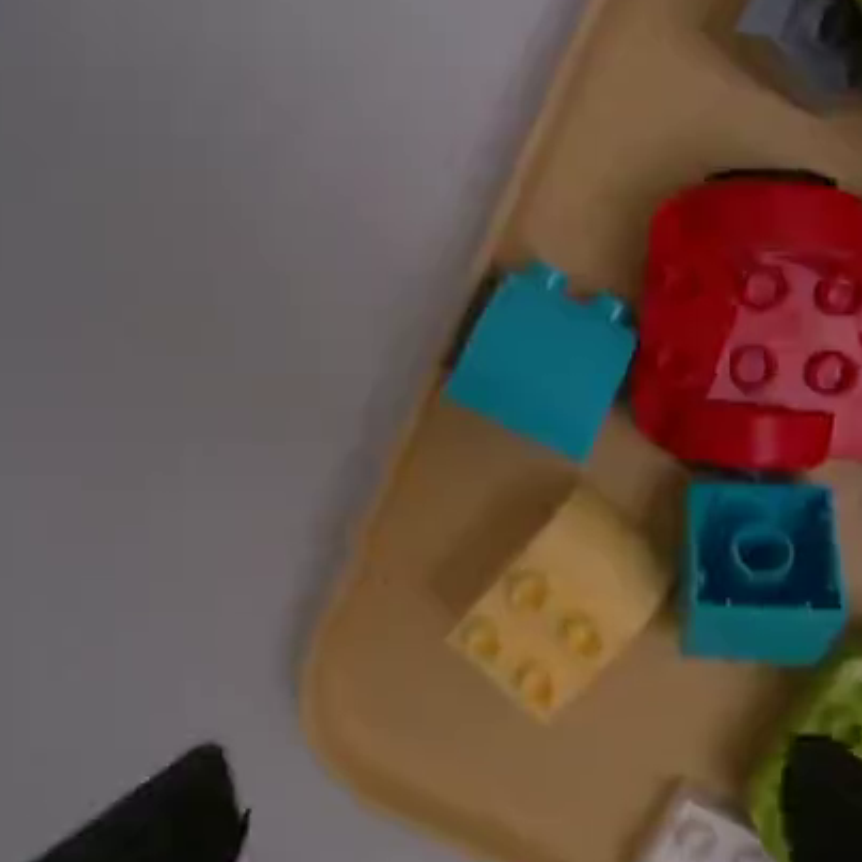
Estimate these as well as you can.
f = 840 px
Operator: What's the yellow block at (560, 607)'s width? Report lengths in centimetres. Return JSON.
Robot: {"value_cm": 3.3}
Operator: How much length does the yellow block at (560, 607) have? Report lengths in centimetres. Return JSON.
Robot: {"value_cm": 4.9}
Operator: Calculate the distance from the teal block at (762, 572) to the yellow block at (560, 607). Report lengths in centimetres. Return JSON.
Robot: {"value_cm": 4.6}
